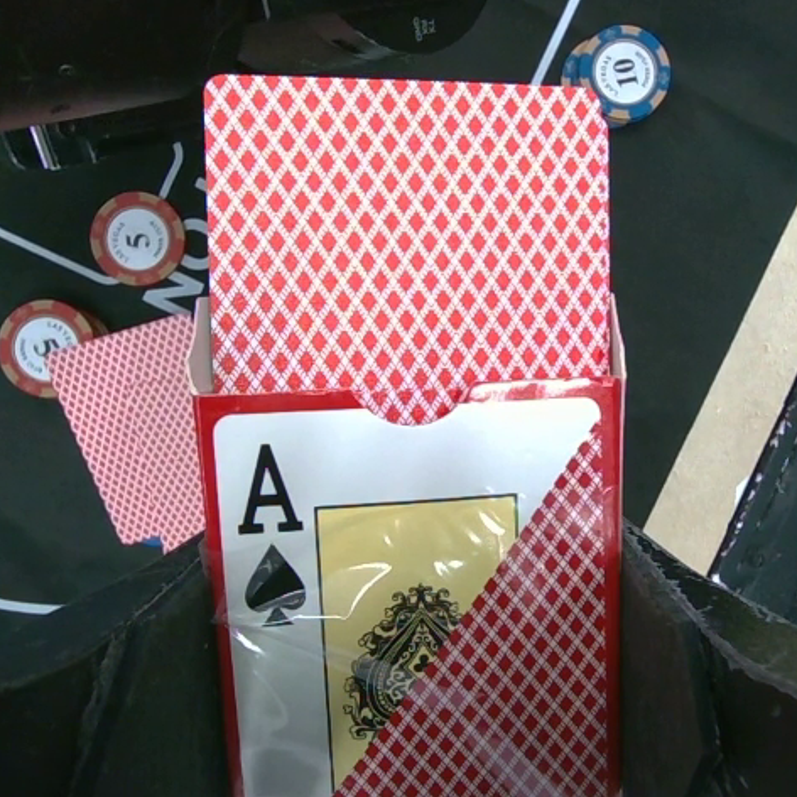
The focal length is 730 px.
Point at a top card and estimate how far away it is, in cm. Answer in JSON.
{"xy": [411, 284], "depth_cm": 11.2}
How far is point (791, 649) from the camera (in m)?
0.079
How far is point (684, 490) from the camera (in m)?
0.332
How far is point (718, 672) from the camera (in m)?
0.076
